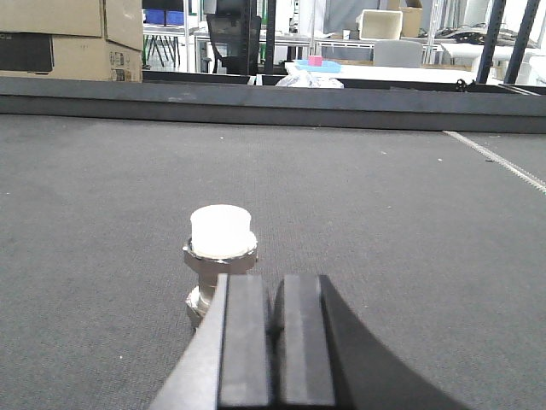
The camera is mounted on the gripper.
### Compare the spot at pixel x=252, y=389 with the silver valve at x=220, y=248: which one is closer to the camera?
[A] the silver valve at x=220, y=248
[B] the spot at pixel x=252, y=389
B

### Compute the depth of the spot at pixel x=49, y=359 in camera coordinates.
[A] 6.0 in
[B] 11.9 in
B

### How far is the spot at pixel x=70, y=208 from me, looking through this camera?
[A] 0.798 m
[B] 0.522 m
B

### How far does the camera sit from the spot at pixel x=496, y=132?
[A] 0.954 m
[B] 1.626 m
A

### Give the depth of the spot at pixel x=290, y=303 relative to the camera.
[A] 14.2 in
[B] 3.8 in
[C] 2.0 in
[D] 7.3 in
B

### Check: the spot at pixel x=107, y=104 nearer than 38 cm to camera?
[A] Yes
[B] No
B

